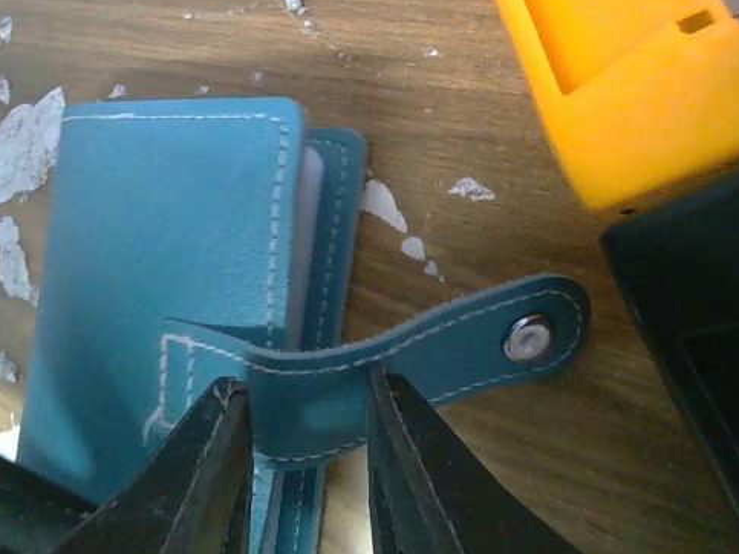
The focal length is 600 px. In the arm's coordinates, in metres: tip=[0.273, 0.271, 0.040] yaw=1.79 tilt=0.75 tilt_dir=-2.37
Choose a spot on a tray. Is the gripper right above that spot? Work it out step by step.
Tray: pixel (550, 5)
Where the gripper would land: (319, 406)
Offset right in the image ≈ 0.041 m
Offset up in the image ≈ 0.056 m
Image right, in the arm's axes = (cos(yaw), sin(yaw)) = (cos(1.79), sin(1.79)) = (-0.217, 0.976)
Image up, in the arm's axes = (-sin(yaw), cos(yaw)) = (-0.976, -0.217)
Move = offset right * image right + offset up * image up = 0.041 * (-0.217, 0.976) + 0.056 * (-0.976, -0.217) = (-0.064, 0.028) m
New position = tip + move = (0.273, 0.271) + (-0.064, 0.028) = (0.209, 0.299) m
Length of the move = sqrt((-0.064)^2 + 0.028^2) = 0.070 m
Lined up (within 0.02 m)? 0.070 >= 0.02, so no
